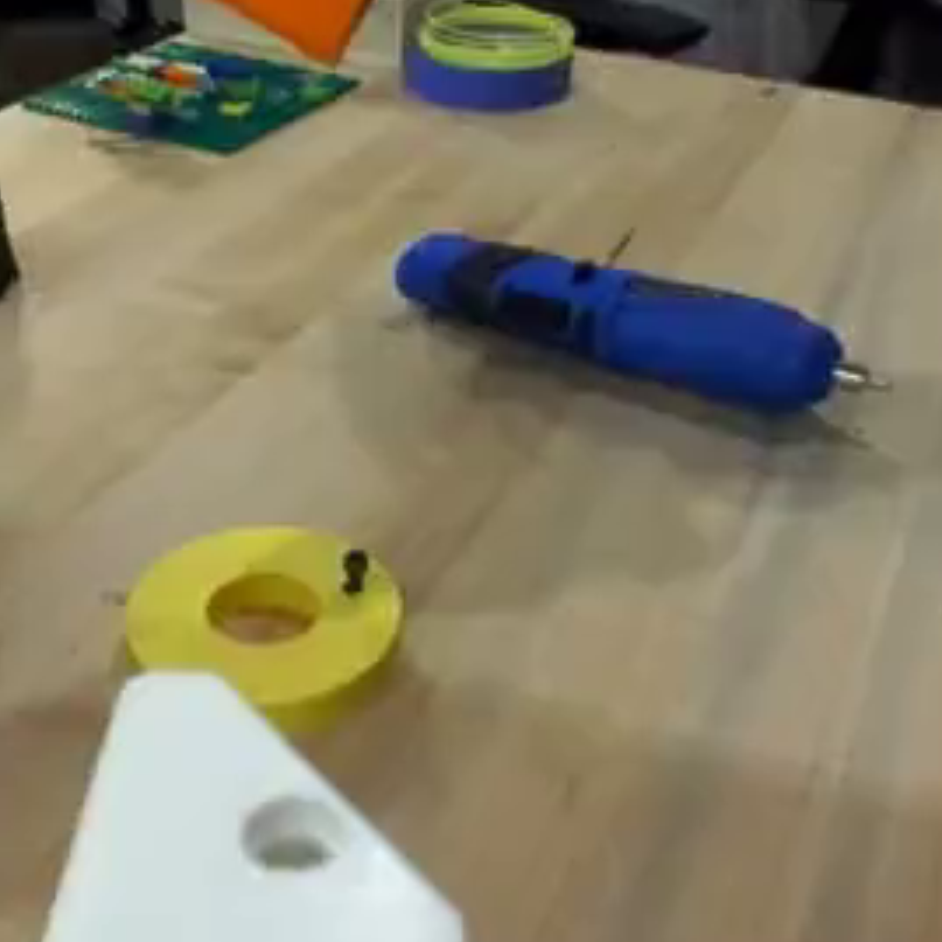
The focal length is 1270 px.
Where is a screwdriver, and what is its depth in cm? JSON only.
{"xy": [716, 344], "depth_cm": 53.4}
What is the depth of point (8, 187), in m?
0.721
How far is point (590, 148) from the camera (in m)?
0.811
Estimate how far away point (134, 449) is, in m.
0.513
